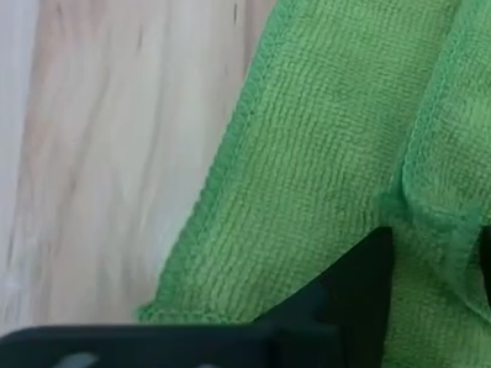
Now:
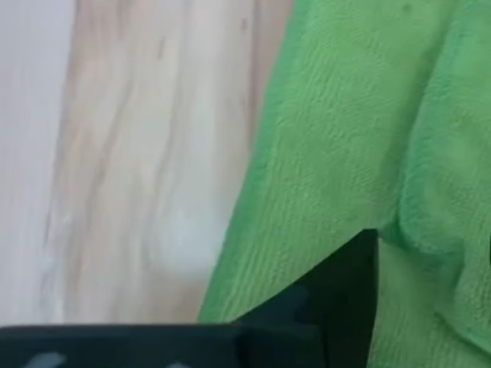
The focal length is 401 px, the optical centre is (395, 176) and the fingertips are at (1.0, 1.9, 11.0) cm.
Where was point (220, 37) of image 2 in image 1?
[208, 22]
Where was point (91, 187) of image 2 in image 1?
[63, 198]
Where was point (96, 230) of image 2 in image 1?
[69, 247]
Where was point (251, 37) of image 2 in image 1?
[243, 21]
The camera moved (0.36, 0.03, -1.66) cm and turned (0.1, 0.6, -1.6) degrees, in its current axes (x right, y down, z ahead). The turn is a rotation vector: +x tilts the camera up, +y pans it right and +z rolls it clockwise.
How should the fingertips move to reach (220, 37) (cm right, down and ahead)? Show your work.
Match in image 1: (208, 22)
Lens distortion: small
Corrected for the turn = (208, 22) rotated by (-0.1, -0.6, 1.6) degrees = (207, 17)
Shift in y = 17 - 37 = -20 px
Pixels from centre = 17 - 176 = -159 px
Depth = (focal length * move down - pixels from centre * move ahead) / shift = (401 * 0.03 - (-159) * (-1.66)) / (-20) = (12.03 - 263.94) / (-20) = -251.91 / (-20) = 12.6 cm
Right of the camera = (x - centre x) * depth / focal length = (220 - 395) * 12.6 / 401 = -5.5 cm
Down from the camera = (y - centre y) * depth / focal length = (37 - 176) * 12.6 / 401 = -4.4 cm
Offset = (right, down, depth) - fingertips = (-5.5, -4.4, 12.6) - (1.0, 1.9, 11.0) = (-6.5, -6.3, 1.6) cm
If I closed now, would that point be between the fingertips? no
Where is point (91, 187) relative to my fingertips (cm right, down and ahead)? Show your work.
Match in image 1: (63, 198)
Lens distortion: small
Corrected for the turn = (63, 198) rotated by (-0.1, -0.6, 1.6) degrees = (55, 189)
Shift in x = 55 - 91 = -36 px
Pixels from centre = 55 - 395 = -340 px
Depth = (focal length * move right - pixels from centre * move ahead) / shift = (401 * 0.36 - (-340) * (-1.66)) / (-36) = (144.36 - 564.4) / (-36) = -420.04 / (-36) = 11.7 cm
Right of the camera = (x - centre x) * depth / focal length = (91 - 395) * 11.7 / 401 = -8.9 cm
Down from the camera = (y - centre y) * depth / focal length = (187 - 176) * 11.7 / 401 = 0.3 cm
Offset = (right, down, depth) - fingertips = (-8.9, 0.3, 11.7) - (1.0, 1.9, 11.0) = (-9.9, -1.6, 0.7) cm
If I closed now, would that point be between the fingertips? no
